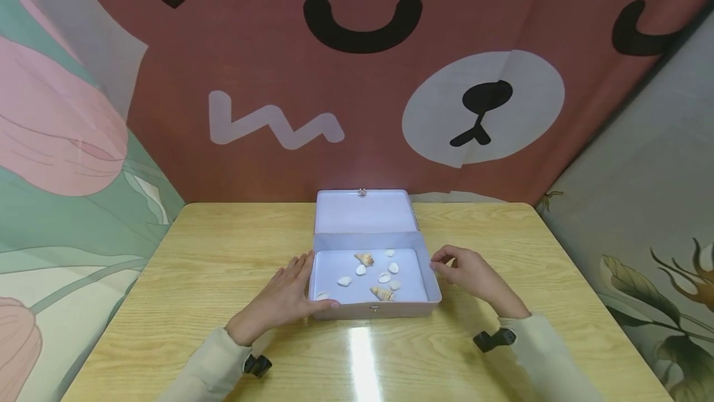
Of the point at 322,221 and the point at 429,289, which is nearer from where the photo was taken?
the point at 429,289

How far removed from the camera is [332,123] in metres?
0.568

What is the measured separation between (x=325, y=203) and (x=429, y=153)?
29.1 centimetres

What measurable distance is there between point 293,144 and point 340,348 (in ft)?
1.533

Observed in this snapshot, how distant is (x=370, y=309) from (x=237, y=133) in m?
0.484

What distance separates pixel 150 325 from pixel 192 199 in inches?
14.21

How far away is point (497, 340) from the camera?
41.0 cm

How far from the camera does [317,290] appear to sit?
1.836ft

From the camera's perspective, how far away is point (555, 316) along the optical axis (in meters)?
0.540

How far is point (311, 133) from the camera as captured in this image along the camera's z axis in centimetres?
58.0

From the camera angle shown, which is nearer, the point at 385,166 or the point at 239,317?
the point at 239,317

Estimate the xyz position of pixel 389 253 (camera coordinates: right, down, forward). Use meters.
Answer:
(0.082, 0.137, 0.627)

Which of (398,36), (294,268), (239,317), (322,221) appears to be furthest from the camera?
(322,221)

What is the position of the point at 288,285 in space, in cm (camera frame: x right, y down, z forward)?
(-11.5, 16.2, 45.5)

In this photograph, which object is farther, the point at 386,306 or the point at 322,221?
the point at 322,221

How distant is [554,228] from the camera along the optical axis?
2.330 ft

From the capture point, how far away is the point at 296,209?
2.370ft

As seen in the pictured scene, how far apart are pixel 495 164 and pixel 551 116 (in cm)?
15.7

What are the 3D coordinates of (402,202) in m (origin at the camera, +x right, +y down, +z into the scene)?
(0.128, 0.004, 0.702)

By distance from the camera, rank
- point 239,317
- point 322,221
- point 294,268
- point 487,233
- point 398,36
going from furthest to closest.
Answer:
point 487,233 → point 322,221 → point 294,268 → point 398,36 → point 239,317

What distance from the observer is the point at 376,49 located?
0.451 meters

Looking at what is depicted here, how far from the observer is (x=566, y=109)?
21.39 inches

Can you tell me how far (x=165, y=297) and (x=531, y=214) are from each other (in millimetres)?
931
